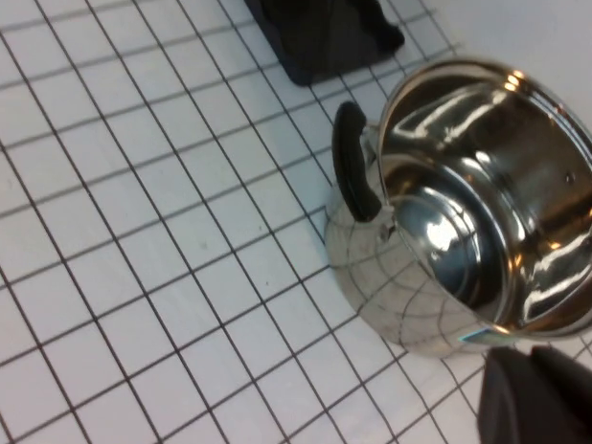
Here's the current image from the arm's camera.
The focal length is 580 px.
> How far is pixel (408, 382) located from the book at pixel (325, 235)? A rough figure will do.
This photo doesn't show any book.
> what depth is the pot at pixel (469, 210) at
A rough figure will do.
Roughly 0.52 meters from the viewpoint.
